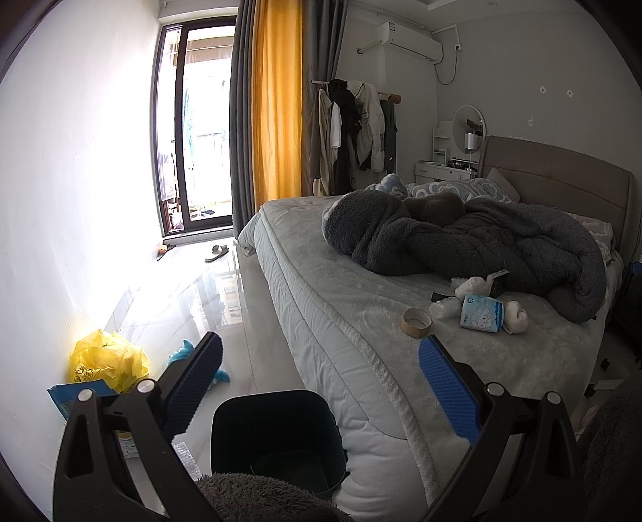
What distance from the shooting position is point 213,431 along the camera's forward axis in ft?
1.106

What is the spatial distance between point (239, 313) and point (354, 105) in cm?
176.2

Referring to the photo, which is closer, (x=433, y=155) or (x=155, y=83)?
(x=155, y=83)

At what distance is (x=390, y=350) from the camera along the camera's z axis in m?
0.320

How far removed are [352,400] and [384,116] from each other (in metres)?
2.266

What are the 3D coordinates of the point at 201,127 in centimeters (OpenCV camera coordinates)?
(-109.3, -129.2, 184.2)

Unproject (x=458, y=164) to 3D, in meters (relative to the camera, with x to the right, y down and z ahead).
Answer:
(1.418, -1.040, 2.073)

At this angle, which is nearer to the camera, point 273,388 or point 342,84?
point 273,388

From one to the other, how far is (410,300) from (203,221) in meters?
2.261

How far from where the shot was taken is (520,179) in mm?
1413

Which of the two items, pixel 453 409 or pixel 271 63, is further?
pixel 271 63

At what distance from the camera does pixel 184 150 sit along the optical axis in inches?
73.70

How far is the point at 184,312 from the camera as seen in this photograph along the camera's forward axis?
44.03 inches

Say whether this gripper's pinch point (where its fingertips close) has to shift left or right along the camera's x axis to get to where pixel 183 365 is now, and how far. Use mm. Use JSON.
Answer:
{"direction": "left", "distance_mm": 52}

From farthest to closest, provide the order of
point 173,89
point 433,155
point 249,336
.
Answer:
point 433,155
point 173,89
point 249,336

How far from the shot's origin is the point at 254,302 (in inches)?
48.07

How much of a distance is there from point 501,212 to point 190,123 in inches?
94.86

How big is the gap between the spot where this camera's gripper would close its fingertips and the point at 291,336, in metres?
0.478

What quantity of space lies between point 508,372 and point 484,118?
8.504 ft

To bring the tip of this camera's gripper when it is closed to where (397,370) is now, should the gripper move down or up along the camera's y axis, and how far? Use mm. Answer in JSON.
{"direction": "down", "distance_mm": 99}

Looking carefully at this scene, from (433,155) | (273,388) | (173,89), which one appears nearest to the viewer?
(273,388)

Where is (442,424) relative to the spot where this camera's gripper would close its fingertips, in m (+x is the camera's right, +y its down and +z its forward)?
(0.137, 0.141, 0.077)

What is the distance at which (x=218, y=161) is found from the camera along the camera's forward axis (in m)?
2.055

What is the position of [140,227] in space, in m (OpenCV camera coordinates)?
(-1.321, -0.289, 1.458)

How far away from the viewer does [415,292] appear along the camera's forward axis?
1.519ft

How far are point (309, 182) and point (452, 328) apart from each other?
1879mm

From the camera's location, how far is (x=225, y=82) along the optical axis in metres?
1.706
